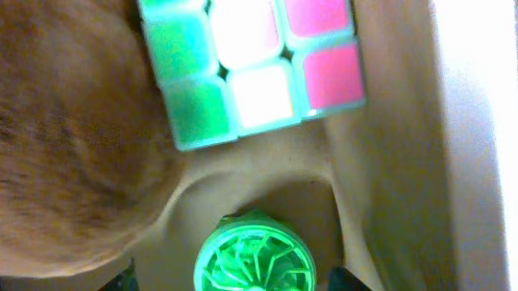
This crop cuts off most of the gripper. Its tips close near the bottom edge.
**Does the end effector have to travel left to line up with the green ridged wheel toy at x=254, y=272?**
No.

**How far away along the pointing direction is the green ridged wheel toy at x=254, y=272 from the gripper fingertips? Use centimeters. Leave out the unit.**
2.6

